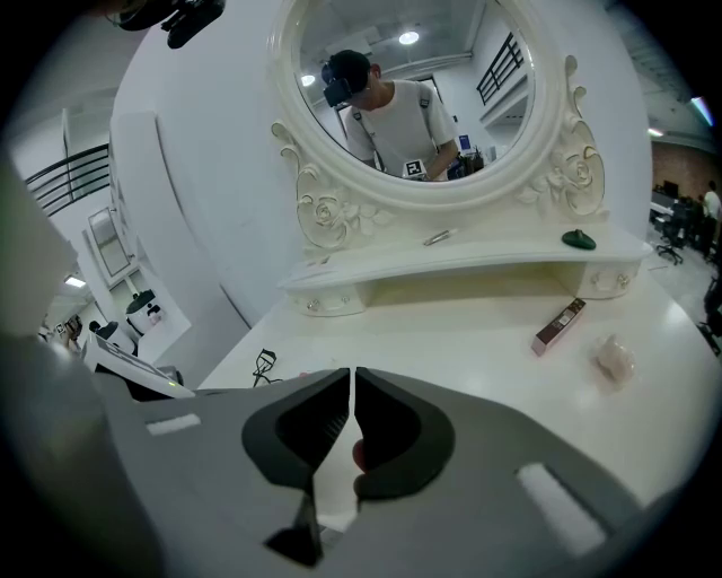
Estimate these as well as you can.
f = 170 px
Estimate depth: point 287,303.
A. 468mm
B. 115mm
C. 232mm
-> A
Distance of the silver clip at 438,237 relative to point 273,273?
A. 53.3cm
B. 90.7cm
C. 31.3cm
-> A
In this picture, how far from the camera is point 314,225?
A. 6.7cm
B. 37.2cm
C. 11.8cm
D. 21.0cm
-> B
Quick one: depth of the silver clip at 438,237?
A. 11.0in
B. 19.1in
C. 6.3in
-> A
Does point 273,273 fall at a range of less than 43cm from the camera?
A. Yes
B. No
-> B
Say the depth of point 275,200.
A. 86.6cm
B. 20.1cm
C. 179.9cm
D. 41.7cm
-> D
